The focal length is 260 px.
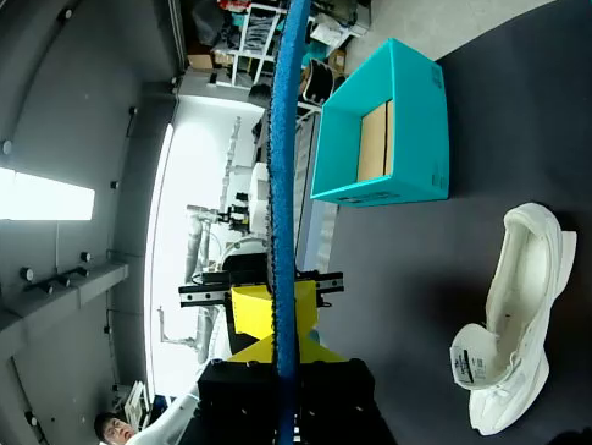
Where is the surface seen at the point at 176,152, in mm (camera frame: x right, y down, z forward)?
(-2272, -1382, 4426)

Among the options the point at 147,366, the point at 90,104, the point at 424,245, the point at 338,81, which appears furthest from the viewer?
the point at 147,366

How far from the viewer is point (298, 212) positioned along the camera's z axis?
1.341 meters

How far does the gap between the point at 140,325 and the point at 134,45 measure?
518.1cm

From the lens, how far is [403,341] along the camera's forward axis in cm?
44.8

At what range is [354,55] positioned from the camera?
2.689 m

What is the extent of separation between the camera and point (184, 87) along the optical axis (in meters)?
4.323

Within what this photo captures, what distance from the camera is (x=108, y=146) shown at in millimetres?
3333

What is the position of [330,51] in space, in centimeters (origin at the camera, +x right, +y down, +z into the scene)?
(49.9, -243.3, 305.4)

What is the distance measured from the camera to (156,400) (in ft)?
6.648

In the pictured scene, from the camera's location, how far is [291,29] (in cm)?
6.6

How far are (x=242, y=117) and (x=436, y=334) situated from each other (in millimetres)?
4987

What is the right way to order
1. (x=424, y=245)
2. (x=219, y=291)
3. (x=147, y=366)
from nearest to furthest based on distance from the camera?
(x=219, y=291), (x=424, y=245), (x=147, y=366)

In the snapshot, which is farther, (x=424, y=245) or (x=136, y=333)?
(x=136, y=333)

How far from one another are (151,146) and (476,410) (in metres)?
5.324

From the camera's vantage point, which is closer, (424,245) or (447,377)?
(447,377)

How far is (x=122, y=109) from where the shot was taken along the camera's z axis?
348.4 cm

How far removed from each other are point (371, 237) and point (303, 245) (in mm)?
655

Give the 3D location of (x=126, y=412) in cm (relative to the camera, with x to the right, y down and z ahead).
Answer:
(-283.3, 311.3, 267.7)

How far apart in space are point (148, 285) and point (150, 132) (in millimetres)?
2971

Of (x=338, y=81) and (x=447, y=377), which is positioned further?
(x=338, y=81)

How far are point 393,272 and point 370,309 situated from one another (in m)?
0.124

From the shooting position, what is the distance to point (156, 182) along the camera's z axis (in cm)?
428.5
